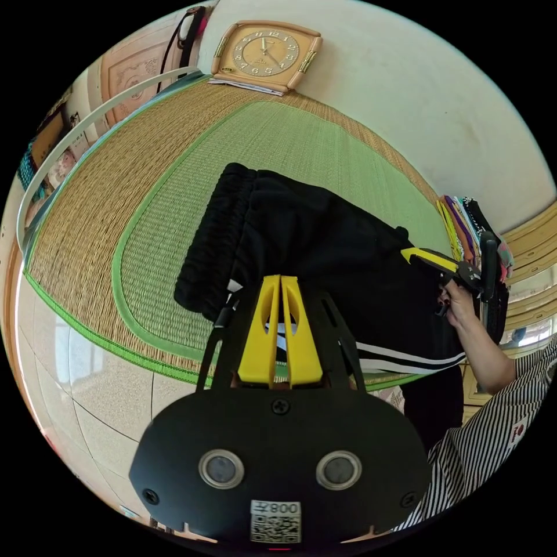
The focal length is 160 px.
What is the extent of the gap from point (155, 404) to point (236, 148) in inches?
45.37

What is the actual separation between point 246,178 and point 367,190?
1.199ft

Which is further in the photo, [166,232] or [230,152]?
[230,152]

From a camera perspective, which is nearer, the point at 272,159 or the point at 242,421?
the point at 242,421

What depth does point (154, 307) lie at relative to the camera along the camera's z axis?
0.564ft

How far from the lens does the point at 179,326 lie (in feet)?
0.590

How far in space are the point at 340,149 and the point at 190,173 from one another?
0.465 m

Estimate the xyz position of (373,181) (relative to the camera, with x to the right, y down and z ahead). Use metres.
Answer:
(0.298, -0.327, 0.412)

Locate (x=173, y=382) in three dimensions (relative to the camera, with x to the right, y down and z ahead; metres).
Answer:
(-0.550, 0.506, 0.640)

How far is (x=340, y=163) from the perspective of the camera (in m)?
0.378

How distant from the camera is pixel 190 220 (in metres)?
0.214

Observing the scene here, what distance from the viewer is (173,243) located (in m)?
0.198

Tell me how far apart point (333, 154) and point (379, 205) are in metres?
0.205

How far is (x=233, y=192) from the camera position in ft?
0.678

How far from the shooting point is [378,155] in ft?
1.636

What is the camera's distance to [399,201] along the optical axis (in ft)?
1.462

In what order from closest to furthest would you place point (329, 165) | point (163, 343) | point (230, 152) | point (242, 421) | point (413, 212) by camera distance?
point (242, 421), point (163, 343), point (230, 152), point (329, 165), point (413, 212)

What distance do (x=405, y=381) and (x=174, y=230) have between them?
55.8 cm

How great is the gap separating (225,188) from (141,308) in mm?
202

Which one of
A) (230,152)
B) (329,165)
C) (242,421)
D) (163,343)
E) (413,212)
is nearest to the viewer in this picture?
(242,421)

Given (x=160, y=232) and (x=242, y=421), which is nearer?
(x=242, y=421)

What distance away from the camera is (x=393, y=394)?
105.5cm

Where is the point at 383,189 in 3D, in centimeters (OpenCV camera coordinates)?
(33.9, -31.2, 42.2)
